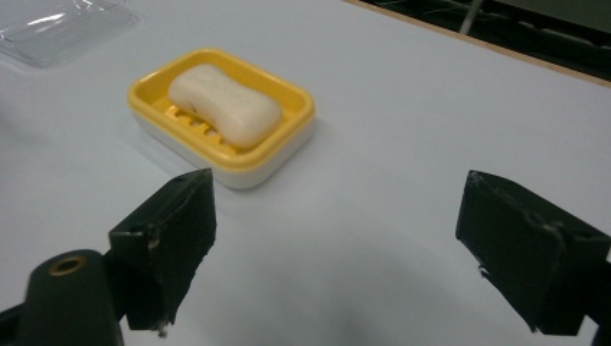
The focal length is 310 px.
Estimate how far from the lens point (559, 196) is. Measure in cm. A rough figure will do. The depth is 24 centimeters.
Point (195, 149) is how far from the camera in cm? A rough figure will do. Estimated at 21 centimeters.
is point (43, 88) behind point (100, 142) depth-wise
Answer yes or no. Yes
depth check: point (51, 203) vs point (42, 51), which is farther Point (42, 51), I'd say.
From where this photo was taken, how far away is point (510, 74) in cm? A rough figure will do. 34 centimeters or so.
